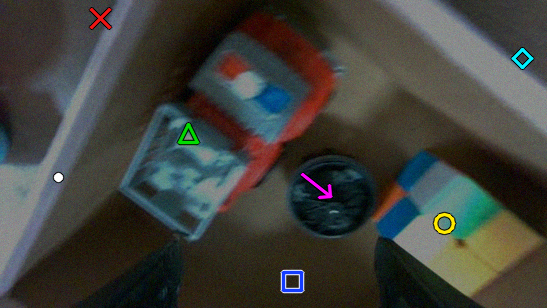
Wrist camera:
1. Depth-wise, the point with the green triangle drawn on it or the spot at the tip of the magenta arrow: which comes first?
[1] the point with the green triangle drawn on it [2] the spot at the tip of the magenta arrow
[1] the point with the green triangle drawn on it
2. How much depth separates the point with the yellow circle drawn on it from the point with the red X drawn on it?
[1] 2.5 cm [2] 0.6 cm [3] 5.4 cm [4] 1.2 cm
[3] 5.4 cm
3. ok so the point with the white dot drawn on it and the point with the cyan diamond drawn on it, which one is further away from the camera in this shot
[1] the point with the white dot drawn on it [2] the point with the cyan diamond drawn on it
[2] the point with the cyan diamond drawn on it
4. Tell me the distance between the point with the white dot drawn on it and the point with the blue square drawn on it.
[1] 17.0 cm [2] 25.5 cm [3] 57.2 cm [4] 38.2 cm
[1] 17.0 cm
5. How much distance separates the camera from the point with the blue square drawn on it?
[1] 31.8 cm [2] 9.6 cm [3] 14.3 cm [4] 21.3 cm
[4] 21.3 cm
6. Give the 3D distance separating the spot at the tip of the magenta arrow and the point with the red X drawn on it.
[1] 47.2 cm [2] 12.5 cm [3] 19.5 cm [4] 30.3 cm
[3] 19.5 cm
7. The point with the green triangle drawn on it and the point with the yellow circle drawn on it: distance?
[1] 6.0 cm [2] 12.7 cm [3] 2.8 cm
[2] 12.7 cm
